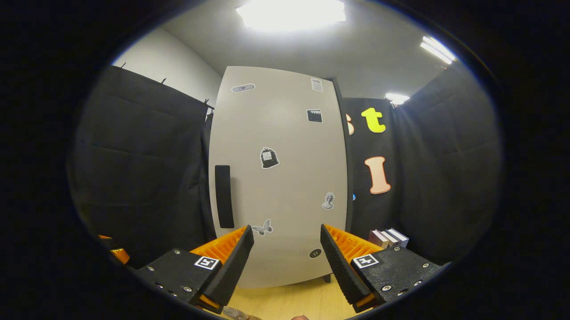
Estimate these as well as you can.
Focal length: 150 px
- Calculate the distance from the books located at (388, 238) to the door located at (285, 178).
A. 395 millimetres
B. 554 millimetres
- B
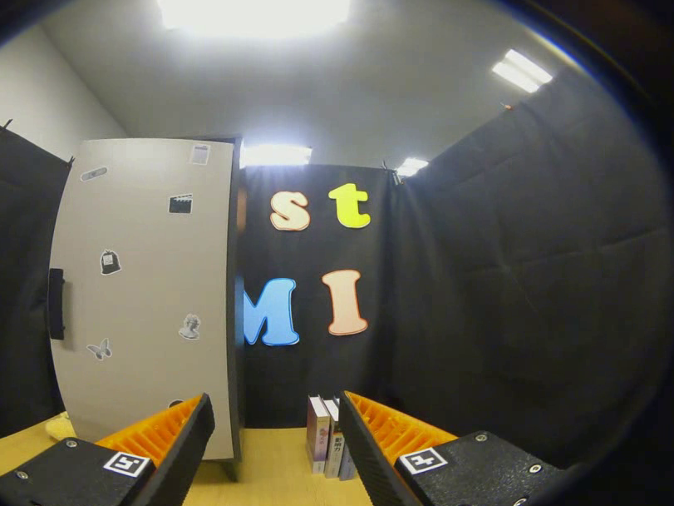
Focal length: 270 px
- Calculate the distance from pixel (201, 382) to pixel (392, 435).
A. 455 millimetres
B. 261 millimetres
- A
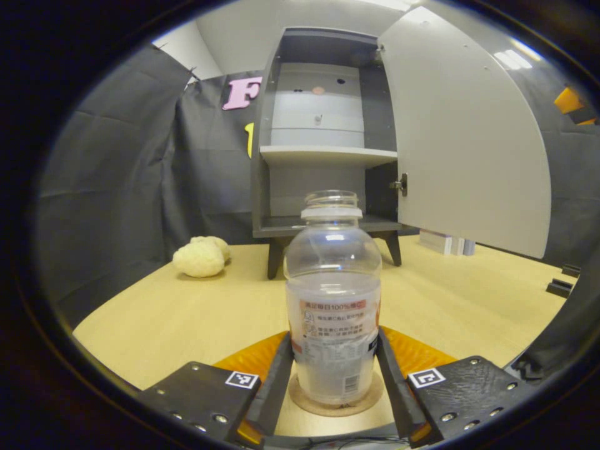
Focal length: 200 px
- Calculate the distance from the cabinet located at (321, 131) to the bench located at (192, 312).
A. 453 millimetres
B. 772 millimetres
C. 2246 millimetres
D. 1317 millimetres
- B
